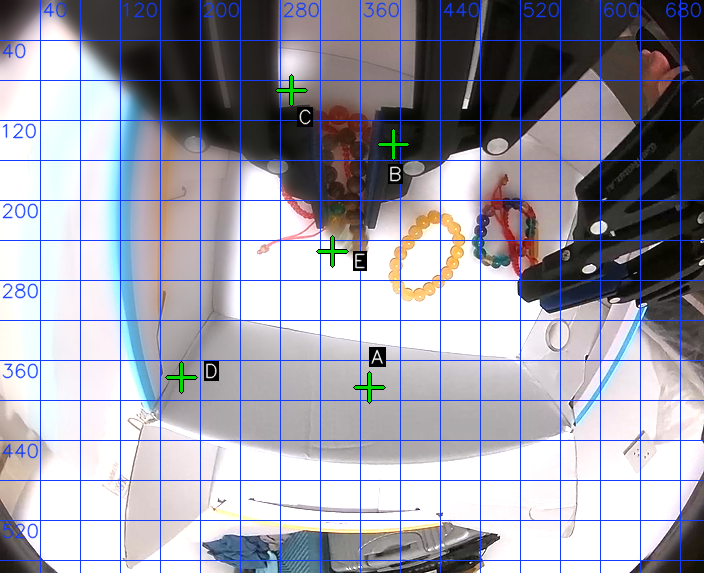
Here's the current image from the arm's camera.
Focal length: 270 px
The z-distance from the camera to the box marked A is one hundred eighty-four millimetres.
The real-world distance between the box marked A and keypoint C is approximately two hundred seventeen millimetres.
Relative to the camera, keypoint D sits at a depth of one hundred forty-four millimetres.
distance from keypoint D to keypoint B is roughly one hundred seventy-two millimetres
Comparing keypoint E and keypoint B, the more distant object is keypoint E.
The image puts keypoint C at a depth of one hundred fifty-one millimetres.
